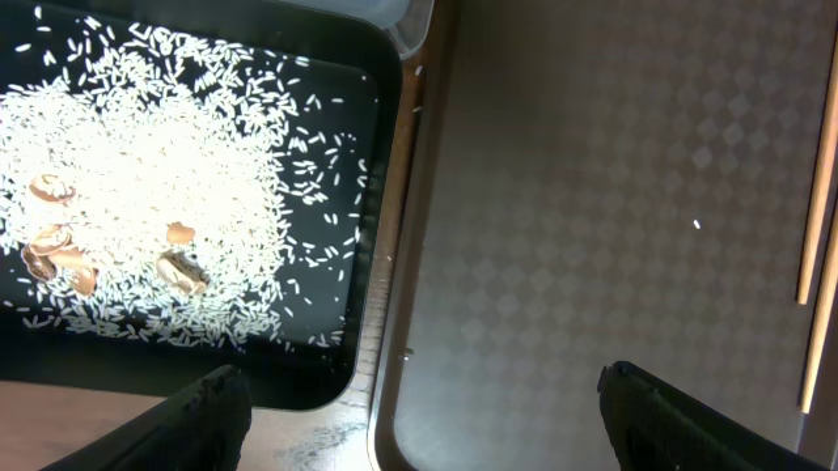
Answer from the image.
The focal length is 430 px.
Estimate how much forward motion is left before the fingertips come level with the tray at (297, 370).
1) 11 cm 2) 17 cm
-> 1
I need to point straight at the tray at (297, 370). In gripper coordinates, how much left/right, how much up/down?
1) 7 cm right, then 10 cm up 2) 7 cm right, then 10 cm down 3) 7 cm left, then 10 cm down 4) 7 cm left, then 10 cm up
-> 3
